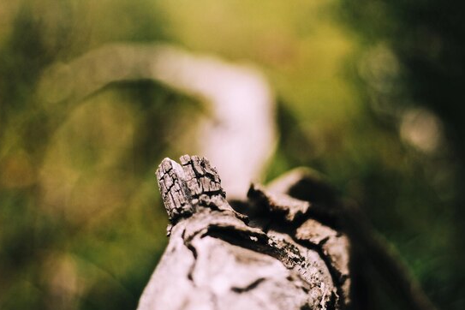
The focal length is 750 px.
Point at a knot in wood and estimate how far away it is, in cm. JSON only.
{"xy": [188, 186], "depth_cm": 28.1}
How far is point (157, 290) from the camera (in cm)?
25.7
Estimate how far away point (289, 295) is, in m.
0.26
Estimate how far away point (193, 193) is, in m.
0.28
